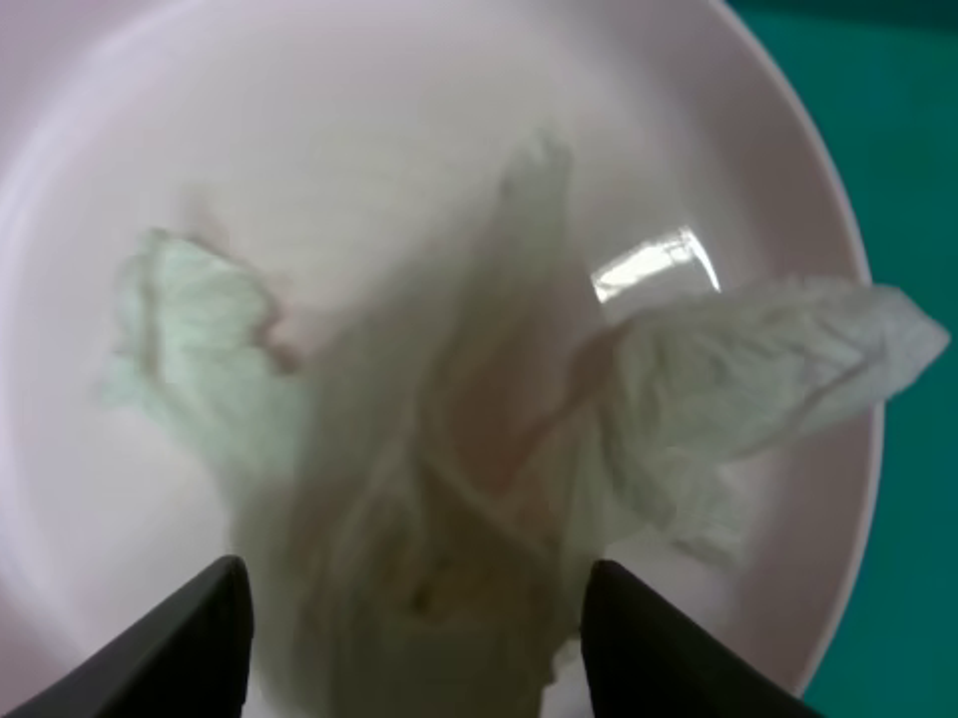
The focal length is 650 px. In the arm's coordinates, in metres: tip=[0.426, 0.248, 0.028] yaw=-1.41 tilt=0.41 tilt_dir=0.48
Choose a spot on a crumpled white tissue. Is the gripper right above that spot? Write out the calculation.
Crumpled white tissue: pixel (579, 419)
Where the gripper would land: (430, 548)
Gap right in the picture: about 0.025 m
Gap up in the picture: about 0.024 m
Picture right, in the arm's axes = (cos(yaw), sin(yaw)) = (cos(-1.41), sin(-1.41)) = (0.160, -0.987)
Picture up, in the arm's axes = (-sin(yaw), cos(yaw)) = (0.987, 0.160)
Move = gap right * picture right + gap up * picture up = 0.025 * (0.160, -0.987) + 0.024 * (0.987, 0.160) = (0.028, -0.021) m
Goal = tip + move = (0.426, 0.248) + (0.028, -0.021) = (0.454, 0.227) m
Length of the move = sqrt(0.028^2 + (-0.021)^2) = 0.035 m
Lined up (within 0.02 m)? 0.035 >= 0.02, so no
